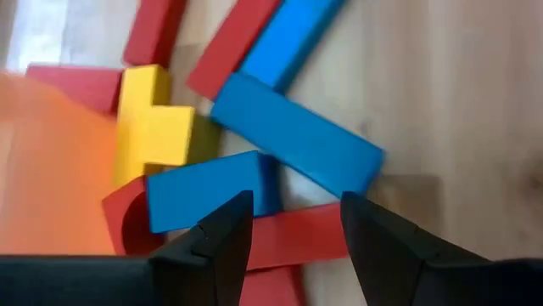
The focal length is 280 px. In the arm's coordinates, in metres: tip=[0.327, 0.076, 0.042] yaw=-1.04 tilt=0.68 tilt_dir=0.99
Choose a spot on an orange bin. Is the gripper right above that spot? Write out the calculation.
Orange bin: at (51, 170)
Spot straight below the gripper: (310, 207)
Error right in the picture ~ -0.119 m
Error up in the picture ~ 0.017 m
Picture right, in the arm's axes = (cos(yaw), sin(yaw)) = (cos(-1.04), sin(-1.04)) = (0.506, -0.862)
Picture up, in the arm's axes = (-sin(yaw), cos(yaw)) = (0.862, 0.506)
Move = error right * picture right + error up * picture up = -0.119 * (0.506, -0.862) + 0.017 * (0.862, 0.506) = (-0.046, 0.111) m
New position = tip + move = (0.327, 0.076) + (-0.046, 0.111) = (0.281, 0.187) m
Distance to move = sqrt((-0.046)**2 + 0.111**2) = 0.120 m
Lined up (within 0.02 m)? 0.120 >= 0.02, so no
